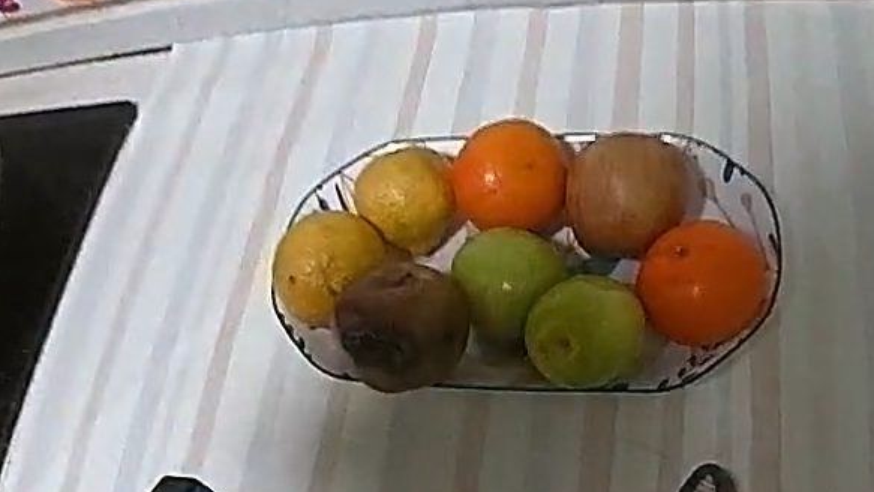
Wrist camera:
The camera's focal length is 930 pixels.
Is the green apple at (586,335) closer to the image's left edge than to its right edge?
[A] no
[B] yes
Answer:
A
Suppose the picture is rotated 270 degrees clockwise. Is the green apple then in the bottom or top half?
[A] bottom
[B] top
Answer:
B
